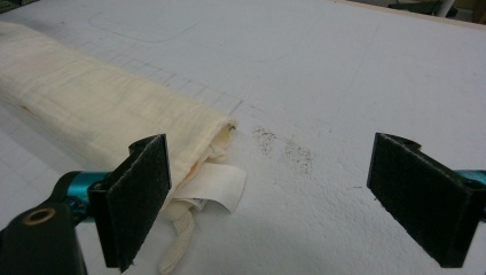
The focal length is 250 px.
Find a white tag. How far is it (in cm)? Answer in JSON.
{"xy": [217, 185], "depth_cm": 15.6}
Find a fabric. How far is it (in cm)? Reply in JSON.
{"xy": [102, 107], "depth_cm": 18.1}
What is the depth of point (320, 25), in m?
0.31
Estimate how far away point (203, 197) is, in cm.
14.7
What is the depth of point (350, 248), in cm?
13.3
